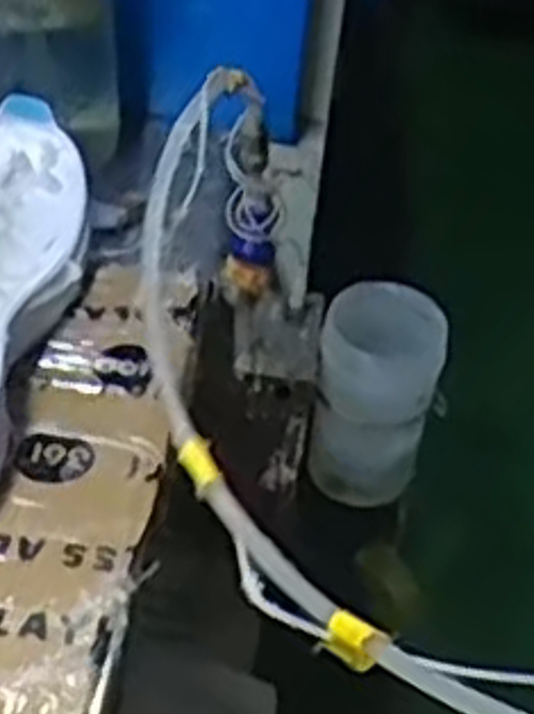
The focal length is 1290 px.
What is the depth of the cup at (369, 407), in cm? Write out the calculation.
Edge pixels: (390, 280), (366, 508)
True size ~ 14.2 cm
Size in the image = sqrt((390 - 366)**2 + (508 - 280)**2) = 229 px
Depth = focal length * true size / size in the image = 1290 * 14.2 / 229 = 80.0 cm
